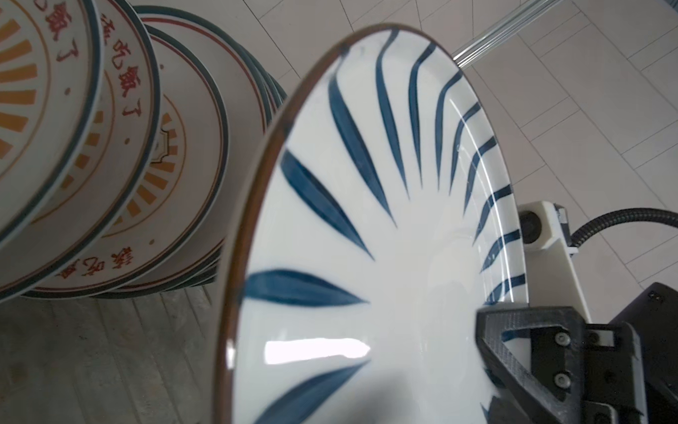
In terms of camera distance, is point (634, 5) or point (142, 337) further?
point (634, 5)

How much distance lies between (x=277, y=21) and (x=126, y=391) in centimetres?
53.4

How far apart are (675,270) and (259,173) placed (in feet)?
2.786

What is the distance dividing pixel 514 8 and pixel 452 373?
90.5cm

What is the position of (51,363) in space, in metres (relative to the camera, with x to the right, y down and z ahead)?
(-0.193, 0.095, 0.239)

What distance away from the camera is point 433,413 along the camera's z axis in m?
0.124

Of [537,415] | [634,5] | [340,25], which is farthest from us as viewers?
[634,5]

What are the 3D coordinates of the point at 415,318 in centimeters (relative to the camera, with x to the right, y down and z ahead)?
(2.9, 3.7, 12.3)

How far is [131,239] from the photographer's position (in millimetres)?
225

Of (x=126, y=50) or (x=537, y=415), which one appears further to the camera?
(x=126, y=50)

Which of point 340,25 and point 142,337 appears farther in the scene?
point 340,25

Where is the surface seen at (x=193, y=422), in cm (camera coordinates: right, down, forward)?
(-12.8, 17.5, 30.3)

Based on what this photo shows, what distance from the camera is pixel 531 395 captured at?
0.531ft

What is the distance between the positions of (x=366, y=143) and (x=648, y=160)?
0.837 metres

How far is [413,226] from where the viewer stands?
124 mm

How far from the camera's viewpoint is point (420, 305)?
0.126 metres

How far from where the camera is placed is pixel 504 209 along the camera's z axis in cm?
19.7

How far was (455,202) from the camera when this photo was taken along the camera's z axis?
156mm

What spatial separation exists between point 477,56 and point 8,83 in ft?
2.874

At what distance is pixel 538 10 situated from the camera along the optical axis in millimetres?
783

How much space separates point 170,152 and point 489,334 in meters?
0.228

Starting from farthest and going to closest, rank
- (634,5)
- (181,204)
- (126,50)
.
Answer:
(634,5)
(181,204)
(126,50)

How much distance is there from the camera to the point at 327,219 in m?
0.087
